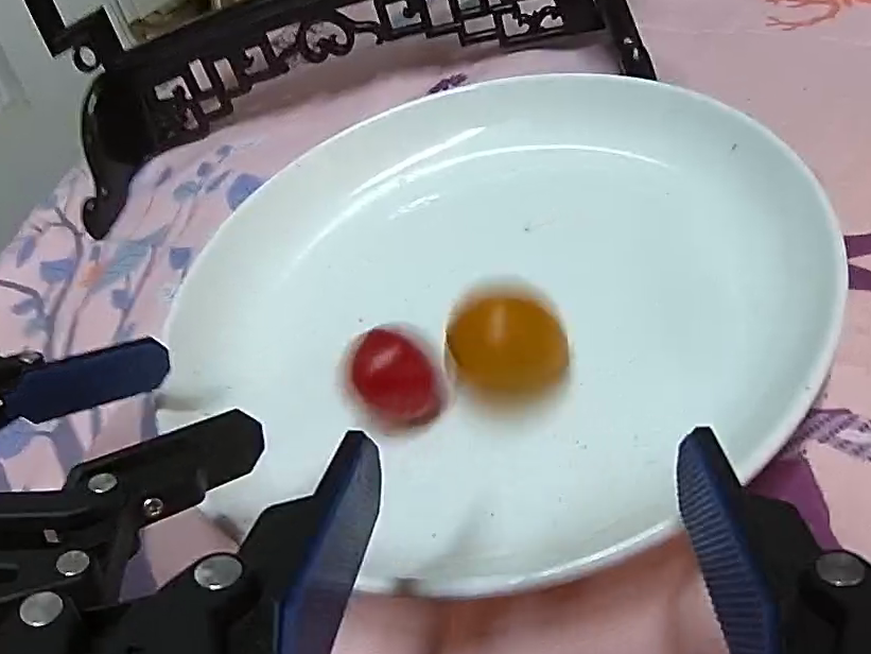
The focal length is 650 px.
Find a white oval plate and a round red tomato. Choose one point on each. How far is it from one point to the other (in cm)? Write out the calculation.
White oval plate: pixel (680, 239), depth: about 25.3 cm
Round red tomato: pixel (392, 373), depth: about 20.2 cm
Difference across the image: about 11.2 cm
Depth difference = 25.3 - 20.2 = 5.1 cm
Distance = sqrt(difference across the image^2 + depth difference^2) = sqrt(11.2^2 + 5.1^2) = 12.3 cm
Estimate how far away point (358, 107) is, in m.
0.41
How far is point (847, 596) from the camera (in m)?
0.07
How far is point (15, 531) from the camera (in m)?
0.09
